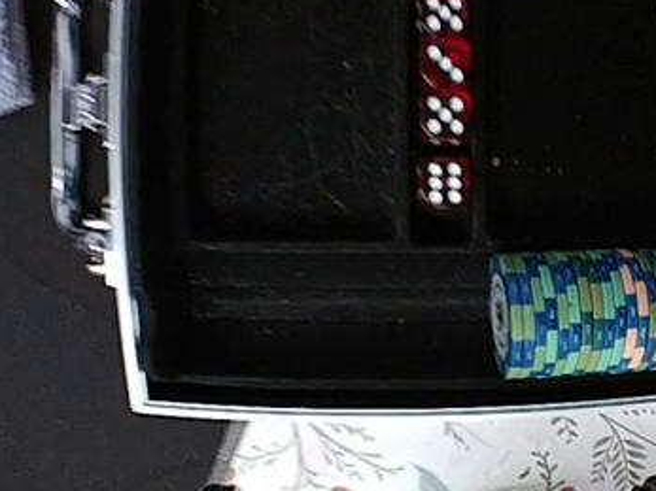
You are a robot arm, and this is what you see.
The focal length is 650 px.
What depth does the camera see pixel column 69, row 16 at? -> The depth is 21.6 centimeters.
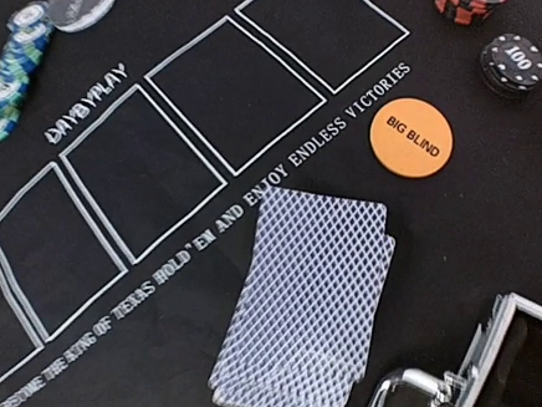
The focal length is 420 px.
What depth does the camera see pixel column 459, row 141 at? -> The depth is 23.0 centimeters.
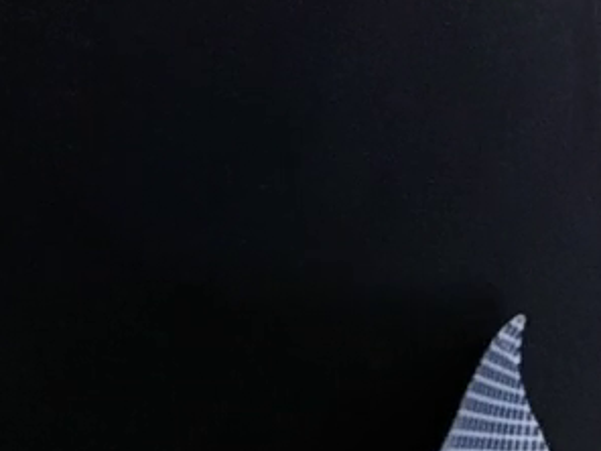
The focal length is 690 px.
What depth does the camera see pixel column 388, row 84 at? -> The depth is 14.6 centimeters.
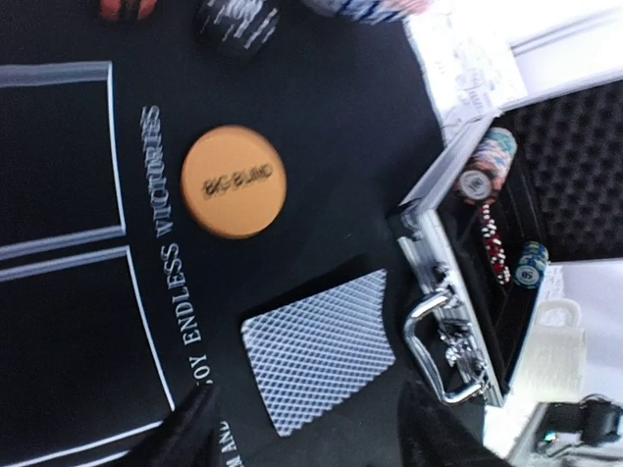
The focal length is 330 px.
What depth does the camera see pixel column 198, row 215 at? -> The depth is 12.9 centimeters.
